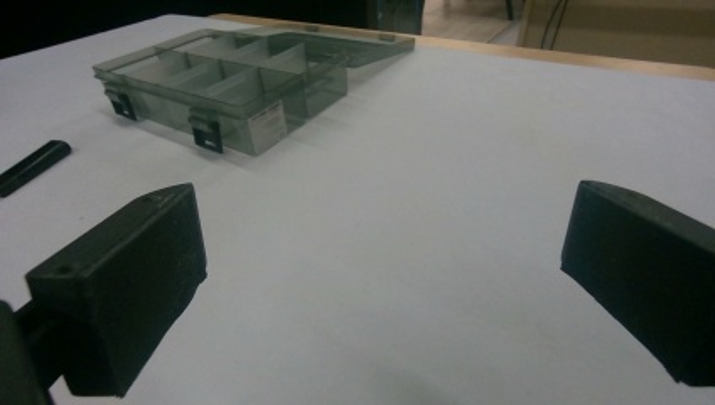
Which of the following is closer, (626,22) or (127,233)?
(127,233)

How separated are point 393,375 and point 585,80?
1.099ft

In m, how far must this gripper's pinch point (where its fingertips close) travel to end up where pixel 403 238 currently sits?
0.092

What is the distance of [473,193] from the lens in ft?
0.748

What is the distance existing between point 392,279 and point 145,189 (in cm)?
18.2

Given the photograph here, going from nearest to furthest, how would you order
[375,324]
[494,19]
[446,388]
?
1. [446,388]
2. [375,324]
3. [494,19]

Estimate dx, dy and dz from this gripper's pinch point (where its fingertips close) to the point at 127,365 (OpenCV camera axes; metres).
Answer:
(-0.048, 0.019, -0.051)

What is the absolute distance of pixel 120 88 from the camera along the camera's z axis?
1.024 feet

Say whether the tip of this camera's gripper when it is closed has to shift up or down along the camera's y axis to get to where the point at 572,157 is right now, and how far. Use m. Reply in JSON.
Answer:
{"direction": "up", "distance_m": 0.040}

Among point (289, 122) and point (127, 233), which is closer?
point (127, 233)

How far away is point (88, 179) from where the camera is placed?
26.3 cm

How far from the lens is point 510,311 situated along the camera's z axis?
0.163 meters

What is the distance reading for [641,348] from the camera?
5.79 inches

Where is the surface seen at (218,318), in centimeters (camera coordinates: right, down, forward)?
(-6.4, 5.3, 16.9)

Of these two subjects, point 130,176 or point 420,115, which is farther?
point 420,115

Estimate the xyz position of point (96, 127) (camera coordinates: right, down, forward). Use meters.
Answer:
(-0.233, -0.068, 0.327)

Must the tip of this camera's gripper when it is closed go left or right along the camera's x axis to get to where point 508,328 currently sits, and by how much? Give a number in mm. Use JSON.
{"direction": "right", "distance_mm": 57}

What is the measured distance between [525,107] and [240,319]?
279 millimetres

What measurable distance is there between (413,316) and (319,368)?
1.85 inches

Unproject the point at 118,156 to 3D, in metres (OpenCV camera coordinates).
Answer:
(-0.187, -0.037, 0.287)

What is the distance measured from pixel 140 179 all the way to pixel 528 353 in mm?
262

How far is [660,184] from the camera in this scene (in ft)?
0.733

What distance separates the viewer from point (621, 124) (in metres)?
0.280

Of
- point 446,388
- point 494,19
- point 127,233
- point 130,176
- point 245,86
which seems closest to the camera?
point 127,233

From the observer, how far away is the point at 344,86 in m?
0.341

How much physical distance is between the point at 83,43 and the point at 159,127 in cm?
37.3

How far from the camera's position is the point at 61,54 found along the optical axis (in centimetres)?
50.6
